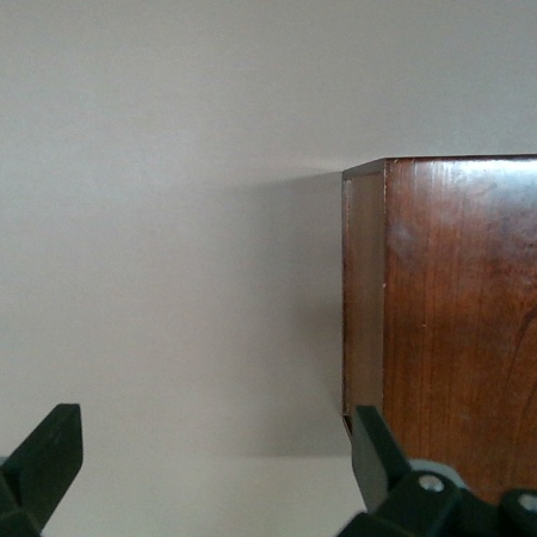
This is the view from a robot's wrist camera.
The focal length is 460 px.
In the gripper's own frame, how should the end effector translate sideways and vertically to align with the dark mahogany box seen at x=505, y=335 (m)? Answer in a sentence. To line the gripper up with the dark mahogany box seen at x=505, y=335 in its own frame, it should move 0.247 m right and 0.033 m down.
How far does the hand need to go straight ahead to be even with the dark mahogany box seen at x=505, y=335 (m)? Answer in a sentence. The remaining forward travel before the fingers are even with the dark mahogany box seen at x=505, y=335 is 0.254 m.
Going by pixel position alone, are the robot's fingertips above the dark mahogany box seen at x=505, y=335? No.
